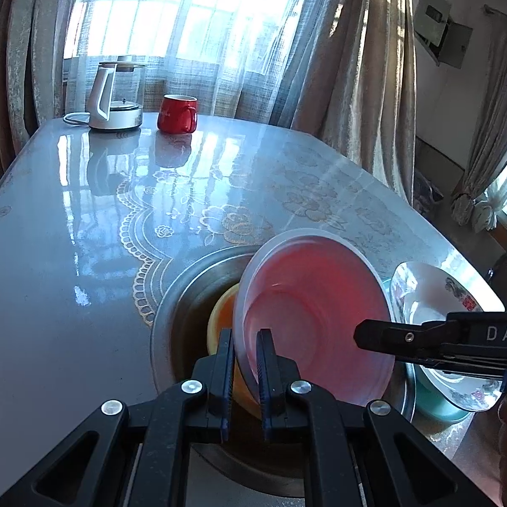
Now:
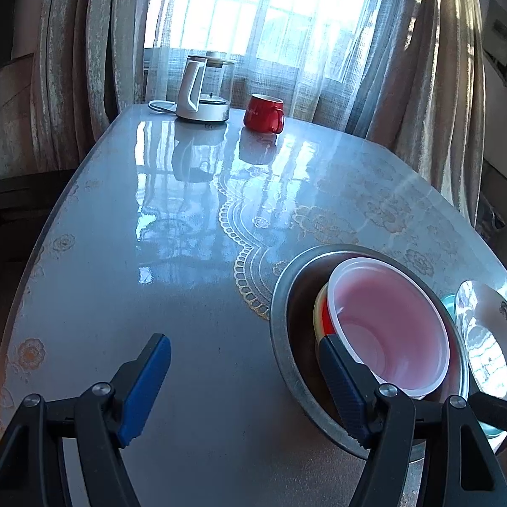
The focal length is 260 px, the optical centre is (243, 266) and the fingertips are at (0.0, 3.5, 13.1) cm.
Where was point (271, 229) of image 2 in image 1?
[175, 237]
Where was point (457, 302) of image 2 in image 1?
[393, 288]
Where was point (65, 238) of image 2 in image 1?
out of view
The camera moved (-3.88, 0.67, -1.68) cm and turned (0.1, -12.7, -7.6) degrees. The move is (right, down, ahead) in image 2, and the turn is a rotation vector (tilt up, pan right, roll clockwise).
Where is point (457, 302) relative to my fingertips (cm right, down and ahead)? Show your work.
Match in image 1: (393, 288)
Lens distortion: too large to triangulate
Estimated depth ≈ 20.1 cm
Right of the camera ≈ 22.5 cm
Down from the camera ≈ 3.7 cm
From the fingertips = (right, down, depth) - fingertips = (22.5, 3.7, 20.1) - (0.0, 3.5, 13.1) = (22.5, 0.2, 7.0) cm
Between the fingers? no
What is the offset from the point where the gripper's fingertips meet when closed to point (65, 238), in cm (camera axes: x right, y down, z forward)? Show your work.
Match in image 1: out of view, so can't triangulate
Estimated depth ≈ 21.9 cm
Right of the camera ≈ -18.2 cm
Down from the camera ≈ -2.8 cm
From the fingertips = (right, down, depth) - fingertips = (-18.2, -2.8, 21.9) - (0.0, 3.5, 13.1) = (-18.2, -6.3, 8.8) cm
Between the fingers? no
